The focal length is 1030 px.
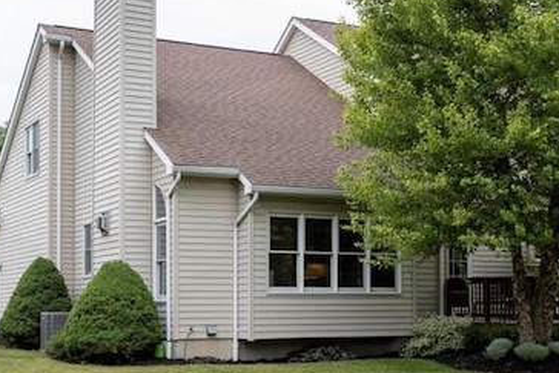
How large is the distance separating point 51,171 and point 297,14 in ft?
24.5

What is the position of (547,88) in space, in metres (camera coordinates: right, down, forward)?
(3.60, -1.32, 13.65)

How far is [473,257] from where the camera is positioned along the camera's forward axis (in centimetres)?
2032

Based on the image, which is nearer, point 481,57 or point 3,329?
point 481,57

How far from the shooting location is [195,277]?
703 inches

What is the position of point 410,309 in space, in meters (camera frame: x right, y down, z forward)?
(2.42, 2.26, 18.99)

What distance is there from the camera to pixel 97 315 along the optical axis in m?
17.2

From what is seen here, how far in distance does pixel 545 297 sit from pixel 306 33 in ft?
35.1

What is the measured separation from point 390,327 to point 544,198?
16.4ft

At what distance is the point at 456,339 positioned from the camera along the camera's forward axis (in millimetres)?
17762

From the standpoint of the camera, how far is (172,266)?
1776 centimetres

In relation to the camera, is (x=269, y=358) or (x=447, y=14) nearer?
(x=447, y=14)

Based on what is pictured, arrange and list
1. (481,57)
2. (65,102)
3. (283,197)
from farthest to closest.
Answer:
1. (65,102)
2. (283,197)
3. (481,57)

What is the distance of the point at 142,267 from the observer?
18.8 meters

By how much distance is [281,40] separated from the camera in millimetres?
26084

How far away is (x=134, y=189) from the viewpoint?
61.9 ft

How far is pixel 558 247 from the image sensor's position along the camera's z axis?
1581 centimetres

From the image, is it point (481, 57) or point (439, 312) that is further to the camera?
point (439, 312)

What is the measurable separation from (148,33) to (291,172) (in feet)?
12.7

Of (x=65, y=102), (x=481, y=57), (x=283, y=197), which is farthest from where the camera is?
(x=65, y=102)

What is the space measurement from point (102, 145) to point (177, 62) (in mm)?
3559

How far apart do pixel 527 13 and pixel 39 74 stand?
13.5m

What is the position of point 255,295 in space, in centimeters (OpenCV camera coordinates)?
(-40, 186, 1776)
